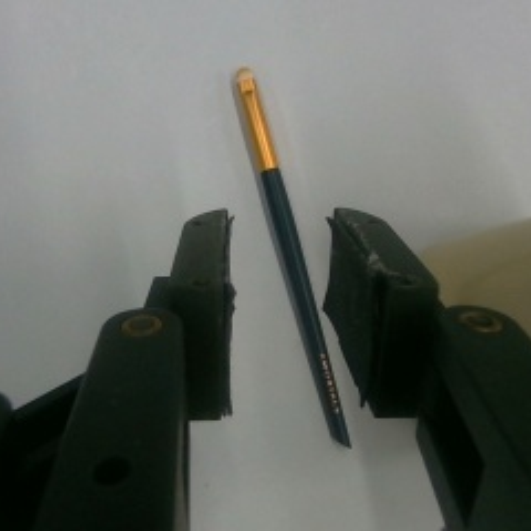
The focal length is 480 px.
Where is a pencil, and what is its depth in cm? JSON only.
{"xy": [288, 233], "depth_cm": 18.4}
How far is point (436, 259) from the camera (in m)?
0.18
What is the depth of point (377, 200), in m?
0.20
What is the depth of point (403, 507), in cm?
18.9
